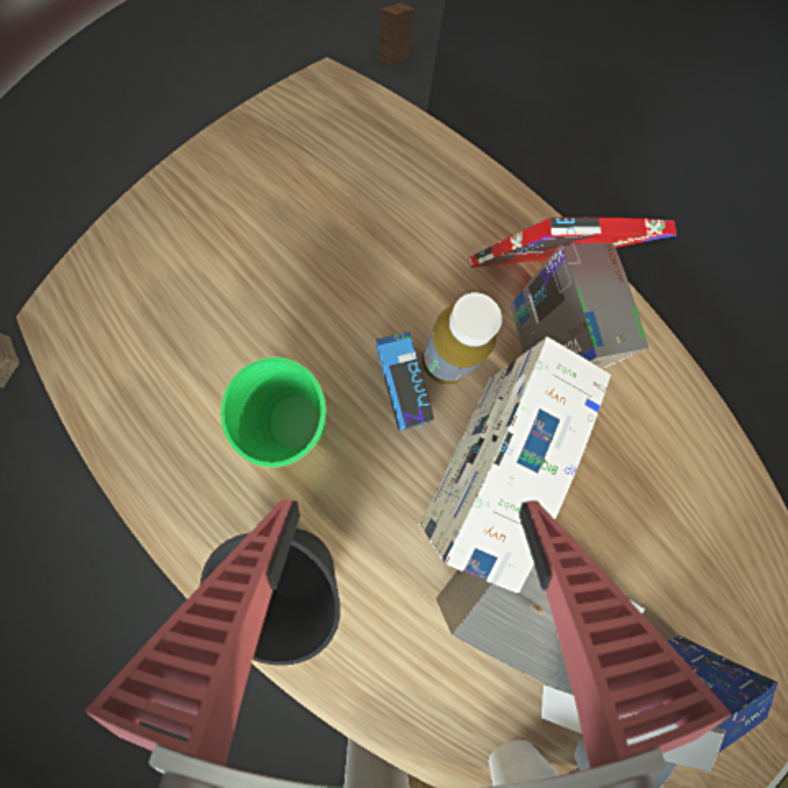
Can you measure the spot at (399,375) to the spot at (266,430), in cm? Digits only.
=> 11
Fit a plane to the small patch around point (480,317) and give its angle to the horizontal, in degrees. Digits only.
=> 0
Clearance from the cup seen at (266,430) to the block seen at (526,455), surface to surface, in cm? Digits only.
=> 9
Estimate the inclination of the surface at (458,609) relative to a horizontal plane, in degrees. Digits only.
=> 89
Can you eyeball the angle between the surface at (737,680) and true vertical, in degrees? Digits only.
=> 0
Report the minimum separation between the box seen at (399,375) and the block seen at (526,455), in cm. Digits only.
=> 3
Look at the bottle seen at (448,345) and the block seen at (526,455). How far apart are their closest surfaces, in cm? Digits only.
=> 2
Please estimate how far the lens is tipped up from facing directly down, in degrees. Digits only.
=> 9
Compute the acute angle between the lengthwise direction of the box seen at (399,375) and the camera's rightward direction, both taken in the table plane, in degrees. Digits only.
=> 75
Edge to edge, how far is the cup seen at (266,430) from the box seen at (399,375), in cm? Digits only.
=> 5
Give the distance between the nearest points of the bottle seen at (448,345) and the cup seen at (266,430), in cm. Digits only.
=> 8
